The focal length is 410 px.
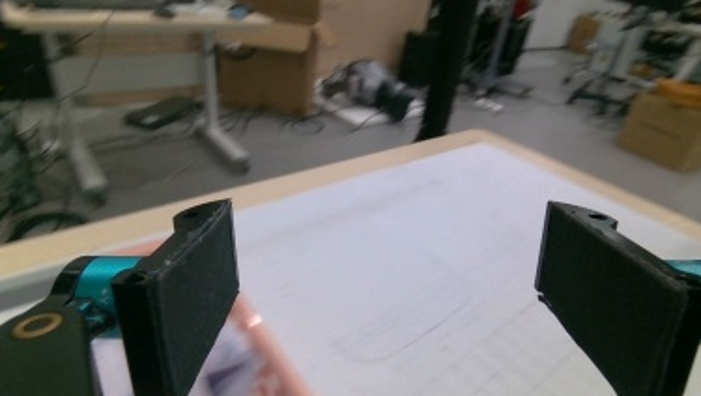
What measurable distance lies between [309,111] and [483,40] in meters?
1.971

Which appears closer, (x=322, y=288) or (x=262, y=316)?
(x=262, y=316)

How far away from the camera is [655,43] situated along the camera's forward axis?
144.61 inches

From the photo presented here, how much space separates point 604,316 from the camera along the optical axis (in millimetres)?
77

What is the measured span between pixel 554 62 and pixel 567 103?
5.421ft

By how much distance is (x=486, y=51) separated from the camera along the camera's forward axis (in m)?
3.597

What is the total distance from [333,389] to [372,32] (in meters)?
3.092

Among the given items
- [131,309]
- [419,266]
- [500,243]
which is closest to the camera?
[131,309]

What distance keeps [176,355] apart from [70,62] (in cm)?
188.0

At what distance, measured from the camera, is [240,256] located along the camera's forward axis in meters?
0.376

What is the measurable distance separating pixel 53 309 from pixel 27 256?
38.9 cm

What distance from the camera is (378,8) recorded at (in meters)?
2.989

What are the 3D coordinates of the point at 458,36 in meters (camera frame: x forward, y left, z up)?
(1.351, -0.359, 0.536)

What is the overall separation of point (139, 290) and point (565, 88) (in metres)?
4.399

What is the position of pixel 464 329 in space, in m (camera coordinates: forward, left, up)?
(0.331, -0.093, -0.108)

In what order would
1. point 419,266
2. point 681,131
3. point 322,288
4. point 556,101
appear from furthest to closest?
point 556,101 → point 681,131 → point 419,266 → point 322,288

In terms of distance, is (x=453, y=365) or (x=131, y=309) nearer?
(x=131, y=309)

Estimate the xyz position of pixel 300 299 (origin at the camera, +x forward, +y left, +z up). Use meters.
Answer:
(0.339, 0.042, -0.085)

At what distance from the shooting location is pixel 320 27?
7.451ft

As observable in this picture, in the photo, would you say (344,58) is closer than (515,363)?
No

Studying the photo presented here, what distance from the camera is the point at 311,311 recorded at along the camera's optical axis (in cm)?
33.0

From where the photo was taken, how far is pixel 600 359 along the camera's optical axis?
0.078 meters

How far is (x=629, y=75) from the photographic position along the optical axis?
3749 millimetres
